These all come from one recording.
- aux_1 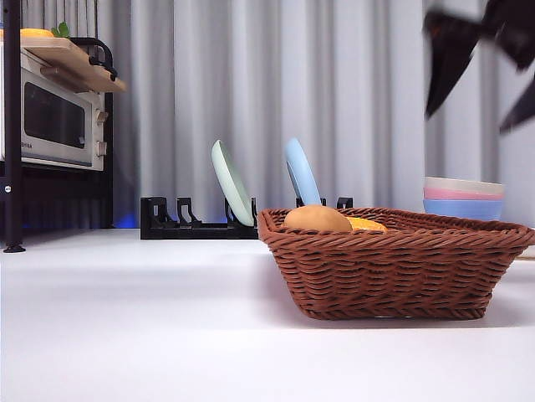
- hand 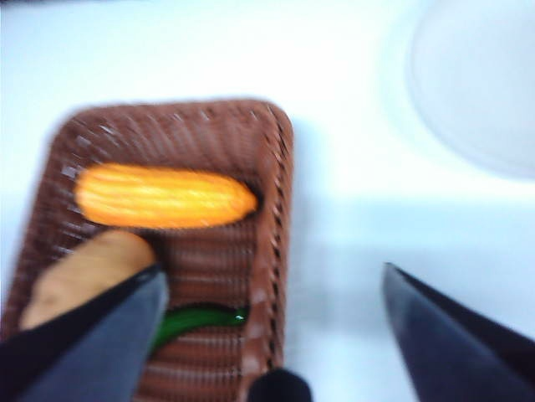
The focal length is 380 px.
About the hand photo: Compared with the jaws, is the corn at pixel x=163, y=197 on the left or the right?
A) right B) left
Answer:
B) left
